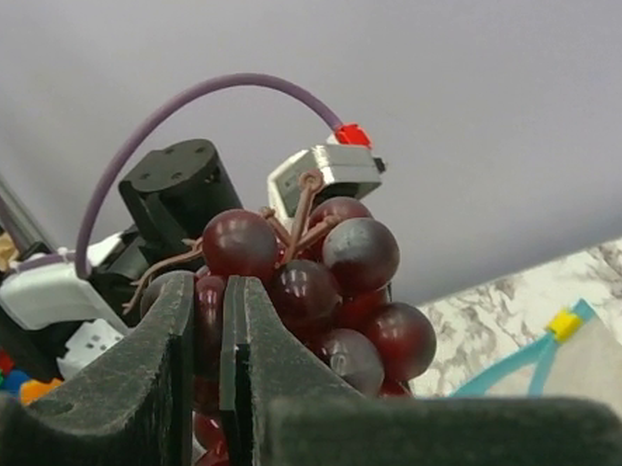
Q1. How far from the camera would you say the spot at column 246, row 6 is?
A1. approx. 64.7 centimetres

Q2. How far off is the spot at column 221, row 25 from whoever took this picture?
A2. approx. 65.6 centimetres

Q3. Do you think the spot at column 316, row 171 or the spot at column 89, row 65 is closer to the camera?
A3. the spot at column 316, row 171

